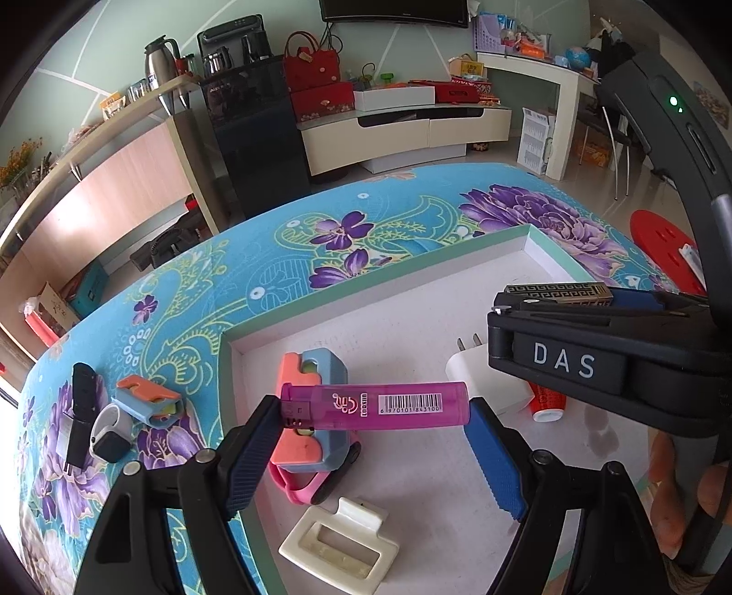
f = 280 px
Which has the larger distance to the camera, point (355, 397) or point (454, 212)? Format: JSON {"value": "point (454, 212)"}
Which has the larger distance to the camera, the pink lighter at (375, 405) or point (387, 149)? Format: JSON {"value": "point (387, 149)"}
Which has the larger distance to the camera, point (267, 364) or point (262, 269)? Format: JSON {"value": "point (262, 269)"}
